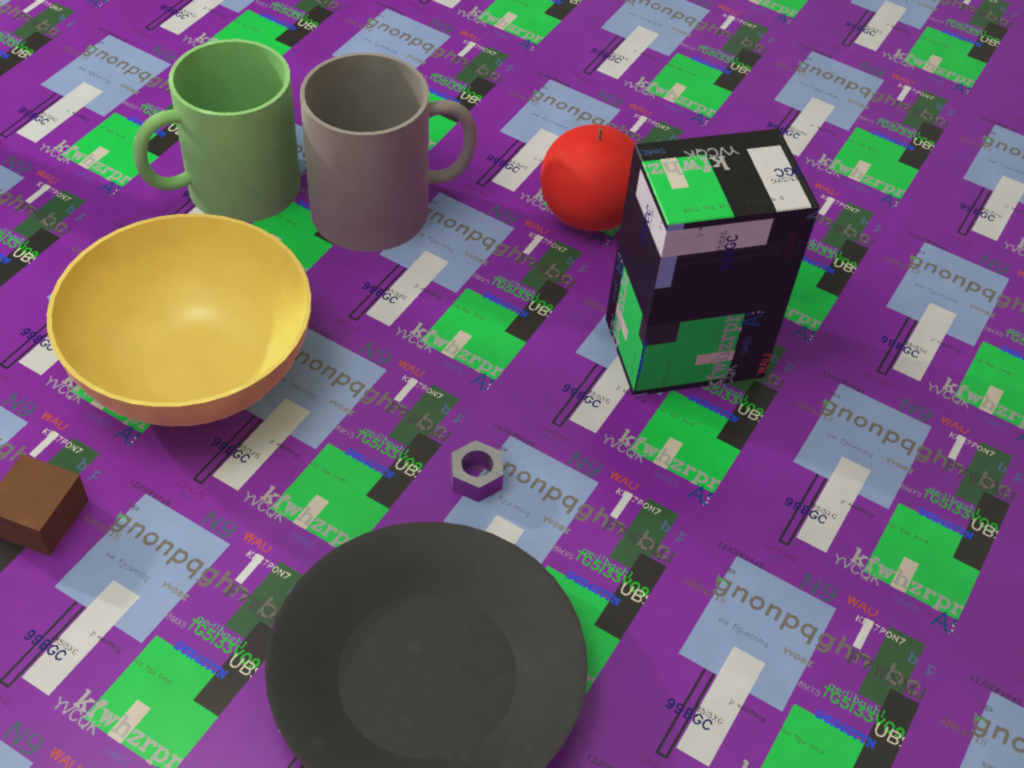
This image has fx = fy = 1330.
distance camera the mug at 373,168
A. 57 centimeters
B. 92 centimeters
B. 92 centimeters
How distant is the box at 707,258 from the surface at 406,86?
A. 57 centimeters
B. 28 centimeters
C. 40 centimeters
B. 28 centimeters
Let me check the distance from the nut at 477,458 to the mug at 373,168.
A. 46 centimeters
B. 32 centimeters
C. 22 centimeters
C. 22 centimeters
